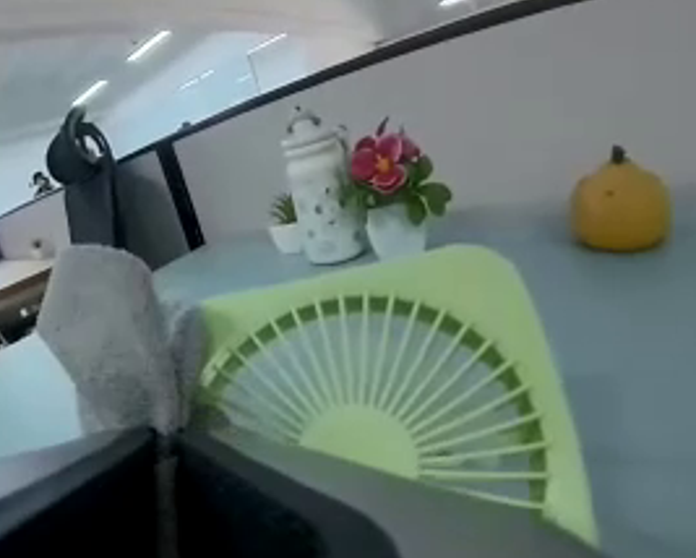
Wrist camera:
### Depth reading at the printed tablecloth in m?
No printed tablecloth in this image

